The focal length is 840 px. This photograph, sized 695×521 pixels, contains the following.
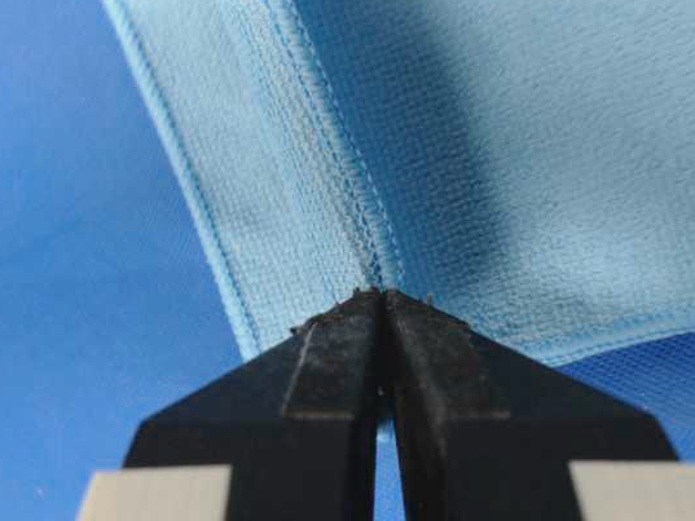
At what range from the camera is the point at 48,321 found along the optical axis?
0.22 metres

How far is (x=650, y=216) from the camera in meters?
0.18

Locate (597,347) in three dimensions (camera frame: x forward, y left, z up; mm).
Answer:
(178, -53, -19)

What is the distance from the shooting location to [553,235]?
0.18 metres

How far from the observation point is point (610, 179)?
0.583ft

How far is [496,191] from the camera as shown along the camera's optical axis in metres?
0.18

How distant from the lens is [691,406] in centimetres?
17.5

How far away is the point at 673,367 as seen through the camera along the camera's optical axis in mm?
182

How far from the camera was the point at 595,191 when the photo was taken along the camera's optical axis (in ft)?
0.58

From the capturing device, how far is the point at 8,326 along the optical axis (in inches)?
8.65

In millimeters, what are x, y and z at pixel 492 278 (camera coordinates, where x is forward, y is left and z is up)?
(180, -31, -4)

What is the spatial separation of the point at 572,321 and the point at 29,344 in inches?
5.39

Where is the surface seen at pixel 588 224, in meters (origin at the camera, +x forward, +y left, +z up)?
(0.178, -0.051, 0.008)
